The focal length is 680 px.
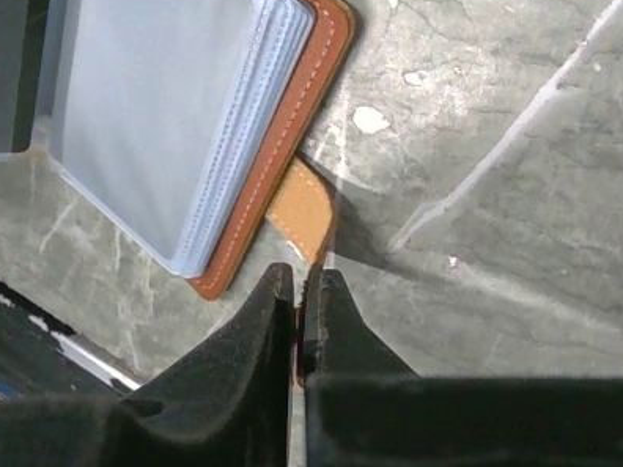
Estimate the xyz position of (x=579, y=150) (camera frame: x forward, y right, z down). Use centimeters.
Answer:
(13.2, 5.3, -1.6)

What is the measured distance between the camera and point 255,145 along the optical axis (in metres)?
0.167

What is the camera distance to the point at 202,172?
0.175 m

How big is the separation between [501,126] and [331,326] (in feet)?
0.197

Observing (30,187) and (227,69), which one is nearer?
(227,69)

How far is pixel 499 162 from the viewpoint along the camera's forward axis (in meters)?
0.142

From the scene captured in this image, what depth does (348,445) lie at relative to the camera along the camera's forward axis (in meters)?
0.032

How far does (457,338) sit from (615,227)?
5.1 cm

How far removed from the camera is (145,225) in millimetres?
194

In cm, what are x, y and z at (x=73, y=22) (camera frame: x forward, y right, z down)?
(18.1, -6.4, -5.6)

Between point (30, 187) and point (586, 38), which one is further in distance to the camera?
point (30, 187)

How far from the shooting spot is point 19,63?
0.189m

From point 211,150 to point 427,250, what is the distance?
5.9 cm

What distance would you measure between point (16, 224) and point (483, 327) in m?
0.186

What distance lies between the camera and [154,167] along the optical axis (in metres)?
0.183

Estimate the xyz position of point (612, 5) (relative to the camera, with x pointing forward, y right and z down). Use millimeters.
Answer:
(117, 53, -40)

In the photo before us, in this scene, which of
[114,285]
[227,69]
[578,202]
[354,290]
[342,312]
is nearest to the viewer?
[342,312]

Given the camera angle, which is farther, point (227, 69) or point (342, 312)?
point (227, 69)

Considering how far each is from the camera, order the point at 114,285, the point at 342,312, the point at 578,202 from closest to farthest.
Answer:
the point at 342,312 → the point at 578,202 → the point at 114,285

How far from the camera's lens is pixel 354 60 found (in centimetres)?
15.0

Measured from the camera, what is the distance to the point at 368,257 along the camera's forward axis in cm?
17.4

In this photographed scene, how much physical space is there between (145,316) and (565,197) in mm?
156

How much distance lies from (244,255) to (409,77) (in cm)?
7.8
